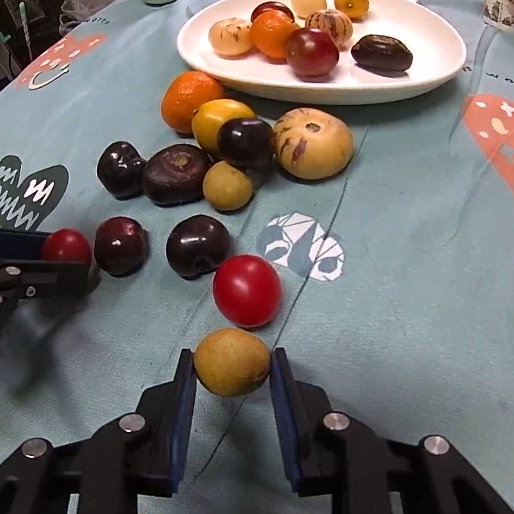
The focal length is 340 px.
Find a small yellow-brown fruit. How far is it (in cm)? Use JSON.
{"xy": [233, 369], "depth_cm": 11.4}
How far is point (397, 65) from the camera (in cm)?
19.3
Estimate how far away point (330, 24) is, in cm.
20.7
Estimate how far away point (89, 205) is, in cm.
20.8
